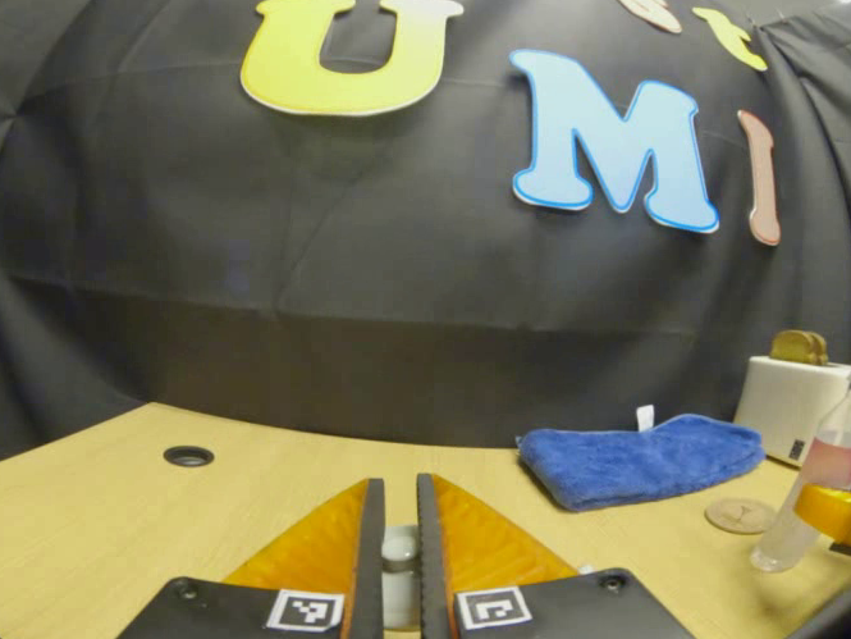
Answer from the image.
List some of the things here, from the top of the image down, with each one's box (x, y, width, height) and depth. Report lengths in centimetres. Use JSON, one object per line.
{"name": "blue letter", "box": [509, 50, 210, 183], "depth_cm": 53.1}
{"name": "blue towel", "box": [520, 415, 244, 96], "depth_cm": 40.8}

